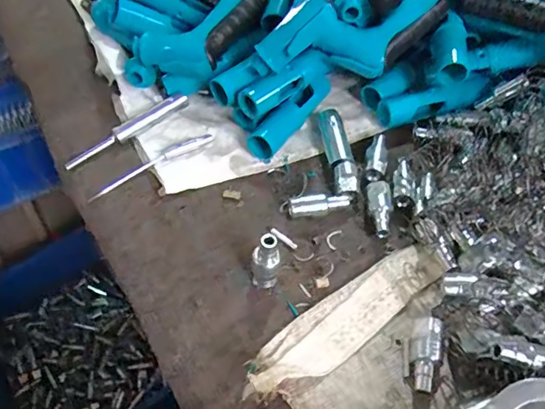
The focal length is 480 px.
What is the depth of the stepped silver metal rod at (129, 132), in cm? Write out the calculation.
Opposite edges: (65, 165), (187, 97)
True span ≈ 13.9 cm
Span in pixels = sqrt((187 - 65)^2 + (165 - 97)^2) = 140 px
Depth = focal length * true span / span in pixels = 480 * 13.9 / 140 = 47.7 cm
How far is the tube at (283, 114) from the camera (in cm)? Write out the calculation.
Opposite edges: (327, 77), (251, 155)
True span ≈ 10.8 cm
Span in pixels = sqrt((327 - 251)^2 + (155 - 77)^2) = 109 px
Depth = focal length * true span / span in pixels = 480 * 10.8 / 109 = 47.6 cm
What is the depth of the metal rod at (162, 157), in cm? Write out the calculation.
Opposite edges: (89, 198), (214, 136)
True span ≈ 13.4 cm
Span in pixels = sqrt((214 - 89)^2 + (198 - 136)^2) = 140 px
Depth = focal length * true span / span in pixels = 480 * 13.4 / 140 = 45.9 cm
